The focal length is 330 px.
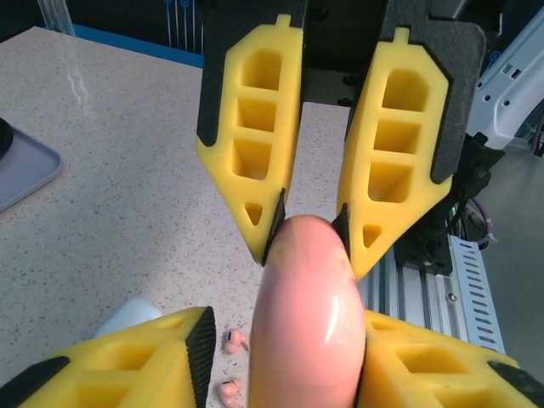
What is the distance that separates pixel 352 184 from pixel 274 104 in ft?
0.097

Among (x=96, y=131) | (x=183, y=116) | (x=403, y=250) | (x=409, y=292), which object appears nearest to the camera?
(x=409, y=292)

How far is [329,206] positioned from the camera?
461mm

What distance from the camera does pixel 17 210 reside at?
0.385m

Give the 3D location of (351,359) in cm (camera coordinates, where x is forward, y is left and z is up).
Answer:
(6.4, -1.6, -3.0)

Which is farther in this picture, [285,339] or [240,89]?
[240,89]

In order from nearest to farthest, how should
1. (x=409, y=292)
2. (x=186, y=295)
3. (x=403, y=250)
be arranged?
(x=186, y=295) < (x=409, y=292) < (x=403, y=250)

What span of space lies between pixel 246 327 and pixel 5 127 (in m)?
0.420

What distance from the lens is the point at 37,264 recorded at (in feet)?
1.132

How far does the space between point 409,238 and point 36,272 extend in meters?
0.433

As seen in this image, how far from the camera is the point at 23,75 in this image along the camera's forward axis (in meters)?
0.563

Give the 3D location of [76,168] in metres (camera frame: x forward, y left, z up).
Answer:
(0.440, 0.262, 0.047)

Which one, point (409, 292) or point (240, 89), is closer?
point (240, 89)

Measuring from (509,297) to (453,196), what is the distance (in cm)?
14.2

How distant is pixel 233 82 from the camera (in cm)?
8.8

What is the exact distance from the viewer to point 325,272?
7.1 centimetres

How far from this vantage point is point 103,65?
24.29 inches

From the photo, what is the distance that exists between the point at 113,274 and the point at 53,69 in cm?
45.5

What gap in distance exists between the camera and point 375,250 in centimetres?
8.7

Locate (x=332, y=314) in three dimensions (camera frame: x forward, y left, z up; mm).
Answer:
(65, -12, -22)

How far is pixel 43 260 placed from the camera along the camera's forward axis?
0.350m

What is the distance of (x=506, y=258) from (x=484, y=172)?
160mm
